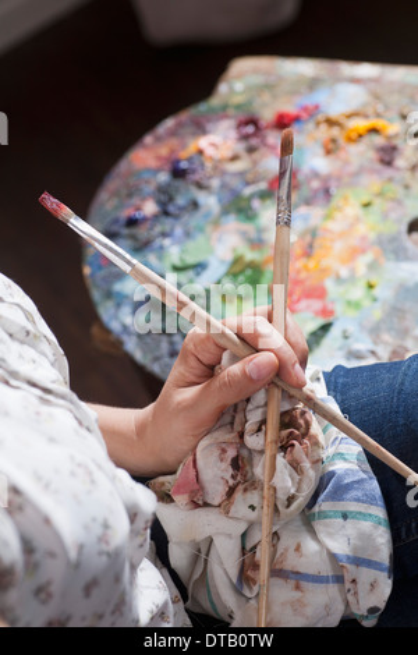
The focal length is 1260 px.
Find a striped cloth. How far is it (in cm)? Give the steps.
Location: (303, 542)
Opposite edges: (186, 581), (386, 517)
Size in pixels = √((386 − 186)² + (581 − 517)²) = 210 px
Physical size ≈ 10.6 cm
Depth = focal length × physical size / size in pixels = 1260 × 10.6 / 210 = 63.6 cm
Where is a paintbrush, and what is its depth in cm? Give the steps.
Location: (275, 392)
Opposite edges: (262, 626), (287, 128)
Size in pixels = √((287 − 262)² + (626 − 128)²) = 499 px
Physical size ≈ 26.0 cm
Depth = focal length × physical size / size in pixels = 1260 × 26.0 / 499 = 65.7 cm
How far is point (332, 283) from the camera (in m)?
0.83
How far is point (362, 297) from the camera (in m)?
0.82
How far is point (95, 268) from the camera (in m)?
0.87
